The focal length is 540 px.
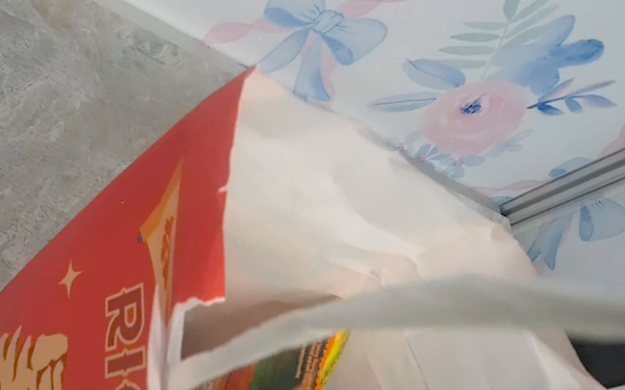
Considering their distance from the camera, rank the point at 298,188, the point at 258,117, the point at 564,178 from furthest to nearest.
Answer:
the point at 564,178 → the point at 298,188 → the point at 258,117

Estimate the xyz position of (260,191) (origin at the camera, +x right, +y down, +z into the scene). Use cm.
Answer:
(-1.7, -0.1, 17.1)

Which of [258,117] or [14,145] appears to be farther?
[14,145]

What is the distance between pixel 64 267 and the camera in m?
0.137

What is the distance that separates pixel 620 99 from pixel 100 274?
0.825 m

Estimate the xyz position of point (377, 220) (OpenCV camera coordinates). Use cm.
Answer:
(2.0, 0.9, 19.6)

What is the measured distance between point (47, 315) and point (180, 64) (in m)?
0.430

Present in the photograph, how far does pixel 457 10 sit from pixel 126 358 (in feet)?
2.006

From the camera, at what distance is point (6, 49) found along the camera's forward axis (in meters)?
0.385

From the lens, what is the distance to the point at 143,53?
0.498 m

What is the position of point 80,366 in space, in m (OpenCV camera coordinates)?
(-0.052, 0.036, 0.112)

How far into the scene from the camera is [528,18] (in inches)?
26.61

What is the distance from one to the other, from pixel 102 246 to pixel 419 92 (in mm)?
652

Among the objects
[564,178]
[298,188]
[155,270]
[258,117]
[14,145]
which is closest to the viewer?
[155,270]

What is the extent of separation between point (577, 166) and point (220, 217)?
0.924m

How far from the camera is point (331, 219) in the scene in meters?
0.189

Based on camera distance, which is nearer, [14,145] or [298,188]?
[298,188]

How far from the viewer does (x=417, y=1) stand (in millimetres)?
624

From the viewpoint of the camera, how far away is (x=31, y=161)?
14.31 inches

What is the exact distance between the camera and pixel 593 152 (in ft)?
2.988

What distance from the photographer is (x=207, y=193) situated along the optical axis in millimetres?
105

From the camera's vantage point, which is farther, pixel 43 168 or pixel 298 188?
pixel 43 168

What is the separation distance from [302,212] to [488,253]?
83 millimetres
